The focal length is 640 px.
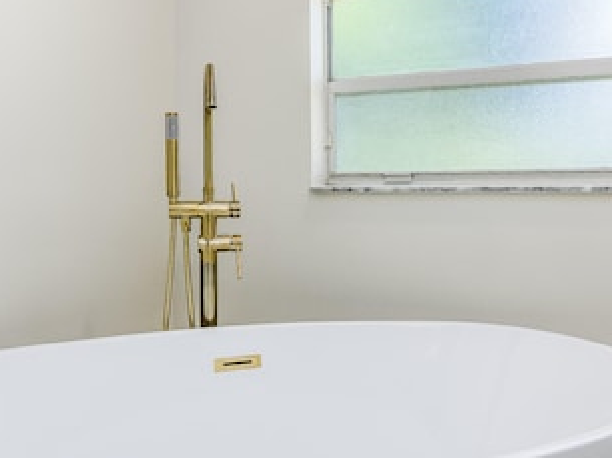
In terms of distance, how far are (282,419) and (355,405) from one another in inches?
6.4

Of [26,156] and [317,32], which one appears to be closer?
[26,156]

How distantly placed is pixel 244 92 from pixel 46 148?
22.3 inches

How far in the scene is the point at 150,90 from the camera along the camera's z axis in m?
1.87

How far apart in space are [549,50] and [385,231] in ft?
2.07

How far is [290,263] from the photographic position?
181 centimetres

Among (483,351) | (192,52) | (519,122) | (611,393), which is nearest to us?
(611,393)

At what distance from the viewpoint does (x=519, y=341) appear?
1334 millimetres

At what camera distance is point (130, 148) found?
1815 mm

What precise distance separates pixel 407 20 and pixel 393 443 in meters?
1.12

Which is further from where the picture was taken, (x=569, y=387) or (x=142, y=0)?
(x=142, y=0)

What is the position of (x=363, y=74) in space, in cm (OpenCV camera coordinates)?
(17, -45, 182)

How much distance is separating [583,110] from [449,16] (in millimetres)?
445

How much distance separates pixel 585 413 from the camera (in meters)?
1.14

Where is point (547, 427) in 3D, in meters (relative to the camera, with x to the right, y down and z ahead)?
(0.45, 0.37, 1.20)

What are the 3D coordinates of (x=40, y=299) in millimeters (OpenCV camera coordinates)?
(-638, 166, 1576)

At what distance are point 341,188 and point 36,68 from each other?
816 mm

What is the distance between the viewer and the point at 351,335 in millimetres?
1455

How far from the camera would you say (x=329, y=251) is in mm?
1755

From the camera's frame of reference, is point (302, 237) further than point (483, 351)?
Yes

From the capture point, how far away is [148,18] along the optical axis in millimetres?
1853

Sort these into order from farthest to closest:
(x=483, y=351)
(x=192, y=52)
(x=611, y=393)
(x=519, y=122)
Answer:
(x=192, y=52)
(x=519, y=122)
(x=483, y=351)
(x=611, y=393)

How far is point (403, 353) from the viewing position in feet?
4.67
